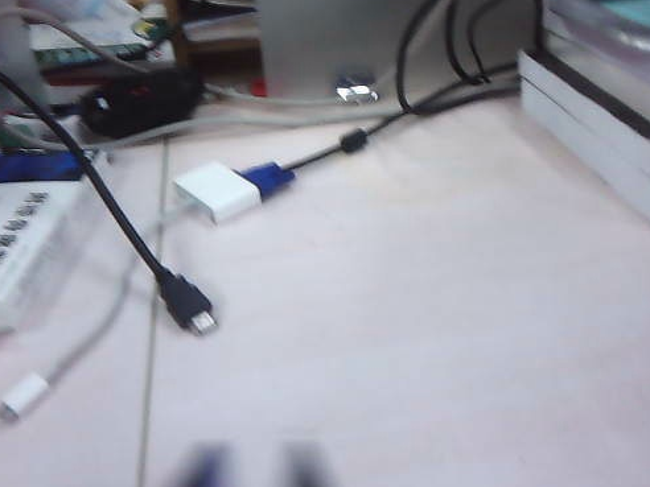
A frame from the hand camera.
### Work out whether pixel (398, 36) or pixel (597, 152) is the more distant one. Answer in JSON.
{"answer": "pixel (398, 36)"}

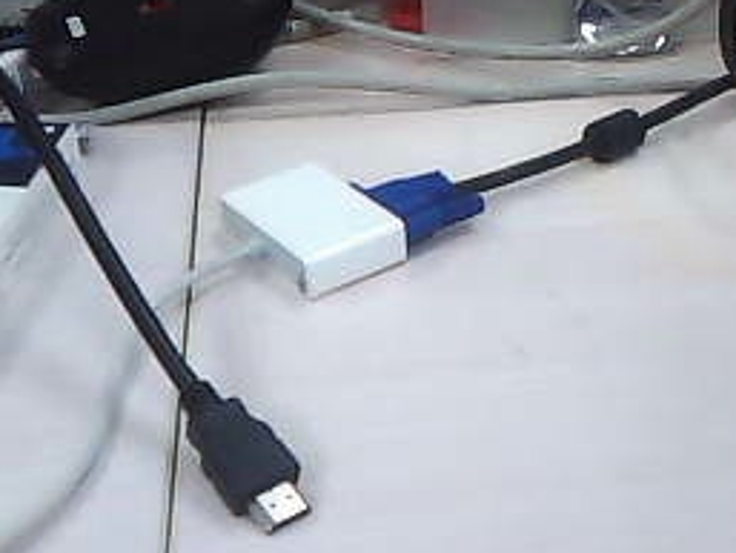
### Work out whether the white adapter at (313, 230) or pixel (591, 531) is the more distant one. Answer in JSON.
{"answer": "white adapter at (313, 230)"}

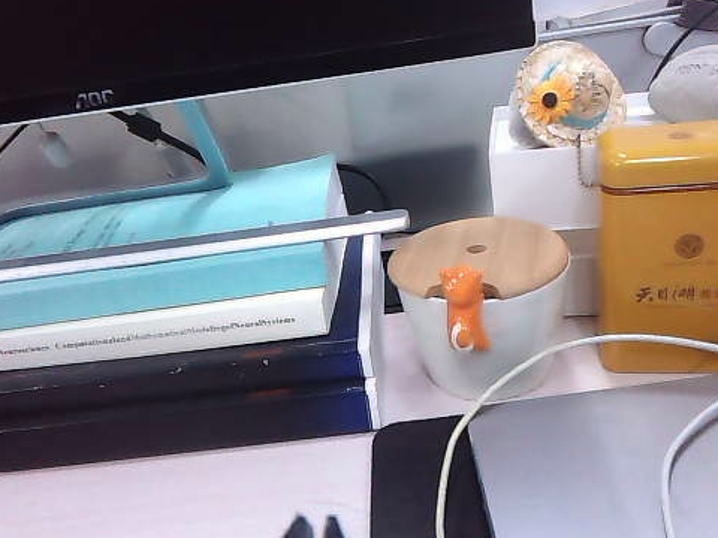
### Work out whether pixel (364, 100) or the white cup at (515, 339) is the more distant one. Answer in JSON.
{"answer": "pixel (364, 100)"}

